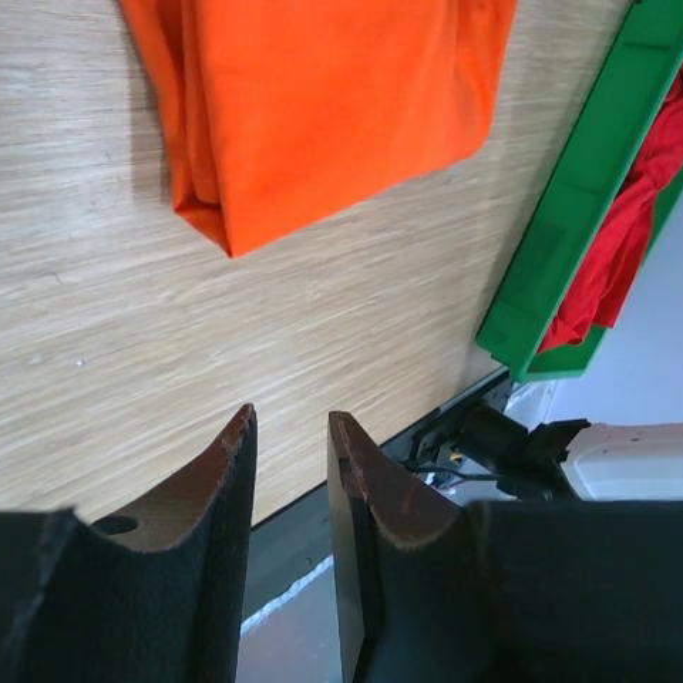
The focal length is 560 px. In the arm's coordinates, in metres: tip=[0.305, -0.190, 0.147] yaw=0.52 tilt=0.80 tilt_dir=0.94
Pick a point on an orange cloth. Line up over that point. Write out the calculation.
Orange cloth: at (300, 107)
Going straight down, the gripper lands at: (71, 258)
Gap right in the image ~ 0.091 m
Gap up in the image ~ 0.053 m
Image right, in the arm's axes = (cos(yaw), sin(yaw)) = (cos(0.52), sin(0.52)) = (0.868, 0.497)
Image up, in the arm's axes = (-sin(yaw), cos(yaw)) = (-0.497, 0.868)
Move = gap right * image right + gap up * image up = 0.091 * (0.868, 0.497) + 0.053 * (-0.497, 0.868) = (0.053, 0.091) m
New position = tip + move = (0.305, -0.190) + (0.053, 0.091) = (0.358, -0.099) m
Length of the move = sqrt(0.053**2 + 0.091**2) = 0.105 m
Already lined up (within 0.02 m)? 0.105 >= 0.02, so no
